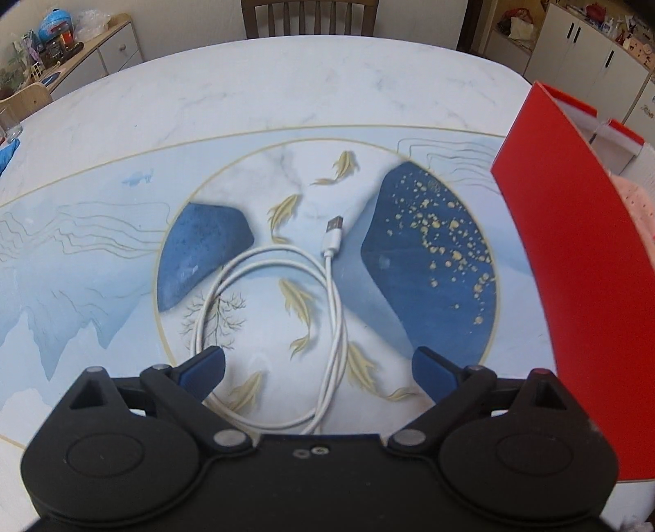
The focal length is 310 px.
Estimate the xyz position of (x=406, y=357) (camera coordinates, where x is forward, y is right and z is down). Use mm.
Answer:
(174, 51, 47)

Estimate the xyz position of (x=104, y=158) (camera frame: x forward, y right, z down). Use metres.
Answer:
(0.260, -0.244, -0.134)

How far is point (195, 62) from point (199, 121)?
0.656ft

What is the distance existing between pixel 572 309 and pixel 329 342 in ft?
0.541

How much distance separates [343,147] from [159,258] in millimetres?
181

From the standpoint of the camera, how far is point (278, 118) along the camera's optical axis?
277 millimetres

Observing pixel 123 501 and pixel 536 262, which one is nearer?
pixel 123 501

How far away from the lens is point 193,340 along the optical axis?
6.88 inches

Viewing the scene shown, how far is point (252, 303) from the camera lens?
188 mm

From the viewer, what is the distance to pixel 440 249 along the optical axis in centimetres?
20.9

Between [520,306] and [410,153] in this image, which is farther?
[410,153]

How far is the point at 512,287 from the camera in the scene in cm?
19.6

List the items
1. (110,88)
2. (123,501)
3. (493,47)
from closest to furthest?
(123,501) < (110,88) < (493,47)

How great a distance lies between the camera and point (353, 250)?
0.207 meters

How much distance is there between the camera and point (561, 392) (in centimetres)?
6.8

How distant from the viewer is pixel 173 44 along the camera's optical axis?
2.618 ft

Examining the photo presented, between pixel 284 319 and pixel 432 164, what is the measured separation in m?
0.189

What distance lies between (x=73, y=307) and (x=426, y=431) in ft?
0.823

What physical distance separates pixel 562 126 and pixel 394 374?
200 millimetres

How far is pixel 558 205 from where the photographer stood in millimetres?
160

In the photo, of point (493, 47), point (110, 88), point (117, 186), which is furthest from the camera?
point (493, 47)

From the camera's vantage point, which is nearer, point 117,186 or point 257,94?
point 117,186

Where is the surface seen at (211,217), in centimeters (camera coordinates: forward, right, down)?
(21.9, -8.4, -4.6)
